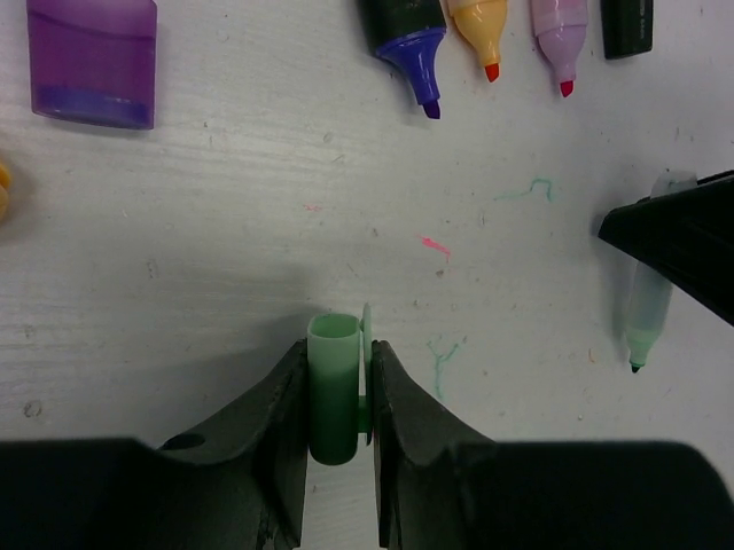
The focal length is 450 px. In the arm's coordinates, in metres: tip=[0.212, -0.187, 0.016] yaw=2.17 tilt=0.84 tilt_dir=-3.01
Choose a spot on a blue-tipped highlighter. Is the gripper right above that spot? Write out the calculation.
Blue-tipped highlighter: pixel (404, 29)
Spot straight below the gripper: (337, 345)
Offset right in the image ≈ 0.014 m
Offset up in the image ≈ 0.103 m
Image right, in the arm's axes = (cos(yaw), sin(yaw)) = (cos(2.17), sin(2.17)) = (-0.564, 0.826)
Image up, in the arm's axes = (-sin(yaw), cos(yaw)) = (-0.826, -0.564)
Move = offset right × image right + offset up × image up = 0.014 × (-0.564, 0.826) + 0.103 × (-0.826, -0.564) = (-0.093, -0.047) m
Target = tip + move = (0.212, -0.187) + (-0.093, -0.047) = (0.119, -0.234) m
Distance to move = √((-0.093)² + (-0.047)²) = 0.104 m
Lined up (within 0.02 m)? 0.104 ≥ 0.02, so no
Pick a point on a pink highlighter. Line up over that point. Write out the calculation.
Pink highlighter: pixel (559, 20)
Spot straight below the gripper: (337, 345)
Offset right in the image ≈ 0.089 m
Offset up in the image ≈ 0.123 m
Image right, in the arm's axes = (cos(yaw), sin(yaw)) = (cos(2.17), sin(2.17)) = (-0.564, 0.826)
Image up, in the arm's axes = (-sin(yaw), cos(yaw)) = (-0.826, -0.564)
Move = offset right × image right + offset up × image up = 0.089 × (-0.564, 0.826) + 0.123 × (-0.826, -0.564) = (-0.152, 0.004) m
Target = tip + move = (0.212, -0.187) + (-0.152, 0.004) = (0.060, -0.183) m
Distance to move = √((-0.152)² + 0.004²) = 0.152 m
Lined up already (within 0.02 m)? 0.152 ≥ 0.02, so no
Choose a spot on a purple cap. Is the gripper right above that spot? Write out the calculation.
Purple cap: pixel (93, 46)
Spot straight below the gripper: (337, 345)
Offset right in the image ≈ -0.068 m
Offset up in the image ≈ 0.083 m
Image right, in the arm's axes = (cos(yaw), sin(yaw)) = (cos(2.17), sin(2.17)) = (-0.564, 0.826)
Image up, in the arm's axes = (-sin(yaw), cos(yaw)) = (-0.826, -0.564)
Move = offset right × image right + offset up × image up = -0.068 × (-0.564, 0.826) + 0.083 × (-0.826, -0.564) = (-0.030, -0.103) m
Target = tip + move = (0.212, -0.187) + (-0.030, -0.103) = (0.182, -0.290) m
Distance to move = √((-0.030)² + (-0.103)²) = 0.107 m
Lined up (within 0.02 m)? 0.107 ≥ 0.02, so no
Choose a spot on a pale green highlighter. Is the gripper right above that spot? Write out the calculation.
Pale green highlighter: pixel (340, 415)
Spot straight below the gripper: (337, 345)
Offset right in the image ≈ -0.014 m
Offset up in the image ≈ -0.008 m
Image right, in the arm's axes = (cos(yaw), sin(yaw)) = (cos(2.17), sin(2.17)) = (-0.564, 0.826)
Image up, in the arm's axes = (-sin(yaw), cos(yaw)) = (-0.826, -0.564)
Move = offset right × image right + offset up × image up = -0.014 × (-0.564, 0.826) + (-0.008) × (-0.826, -0.564) = (0.015, -0.007) m
Target = tip + move = (0.212, -0.187) + (0.015, -0.007) = (0.227, -0.194) m
Distance to move = √(0.015² + (-0.007)²) = 0.017 m
Lined up (within 0.02 m)? 0.017 < 0.02, so yes
